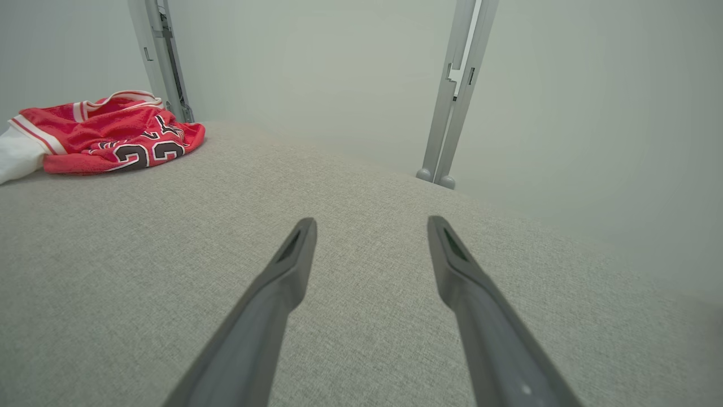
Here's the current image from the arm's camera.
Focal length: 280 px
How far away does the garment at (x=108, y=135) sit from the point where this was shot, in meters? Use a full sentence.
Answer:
The distance from the camera to the garment at (x=108, y=135) is 0.40 m.
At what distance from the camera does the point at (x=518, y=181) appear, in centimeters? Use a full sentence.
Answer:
In this image, the depth of the point at (x=518, y=181) is roughly 66 cm.
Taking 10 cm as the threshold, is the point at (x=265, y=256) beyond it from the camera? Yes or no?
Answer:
Yes
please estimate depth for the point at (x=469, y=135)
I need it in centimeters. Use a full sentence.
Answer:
The camera sees the point at (x=469, y=135) at a depth of 67 cm.
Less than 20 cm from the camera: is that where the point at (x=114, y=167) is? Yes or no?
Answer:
No
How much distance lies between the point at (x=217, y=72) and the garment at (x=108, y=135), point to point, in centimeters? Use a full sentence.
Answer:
The actual distance between the point at (x=217, y=72) and the garment at (x=108, y=135) is close to 71 cm.
